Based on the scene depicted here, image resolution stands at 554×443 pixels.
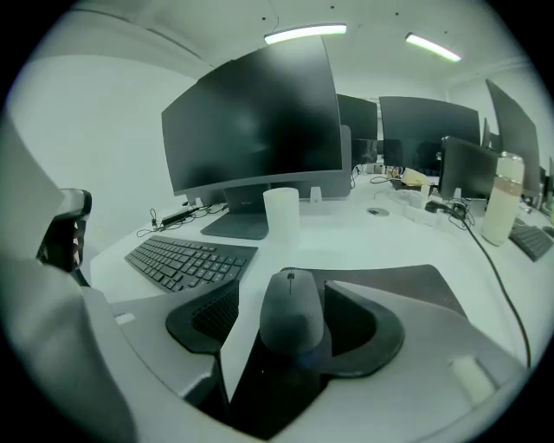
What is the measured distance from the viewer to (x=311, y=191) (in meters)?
0.444

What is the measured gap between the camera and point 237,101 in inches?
8.74

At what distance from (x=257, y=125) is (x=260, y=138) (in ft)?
0.090

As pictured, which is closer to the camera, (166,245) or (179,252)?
(179,252)

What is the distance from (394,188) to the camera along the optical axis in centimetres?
48.8

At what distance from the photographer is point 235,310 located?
0.265 feet

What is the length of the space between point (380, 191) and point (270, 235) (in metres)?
0.526

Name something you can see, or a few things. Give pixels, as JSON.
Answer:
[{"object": "dark mouse", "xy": [293, 317]}, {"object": "bottle", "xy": [499, 208]}]

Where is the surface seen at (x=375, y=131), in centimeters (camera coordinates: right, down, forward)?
(54.7, -49.0, 55.3)

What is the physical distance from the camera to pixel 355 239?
0.781ft

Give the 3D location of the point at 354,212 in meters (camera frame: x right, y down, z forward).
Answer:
(0.220, -0.019, 0.345)

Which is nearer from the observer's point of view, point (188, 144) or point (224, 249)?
point (224, 249)

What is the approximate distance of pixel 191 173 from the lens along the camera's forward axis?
0.338 m

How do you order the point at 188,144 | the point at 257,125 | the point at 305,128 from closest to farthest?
the point at 305,128, the point at 257,125, the point at 188,144

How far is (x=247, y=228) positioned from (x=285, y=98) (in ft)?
0.988

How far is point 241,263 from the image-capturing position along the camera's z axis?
0.196 metres

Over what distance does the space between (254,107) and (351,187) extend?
0.553 metres

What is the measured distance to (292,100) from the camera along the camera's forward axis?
0.196 meters
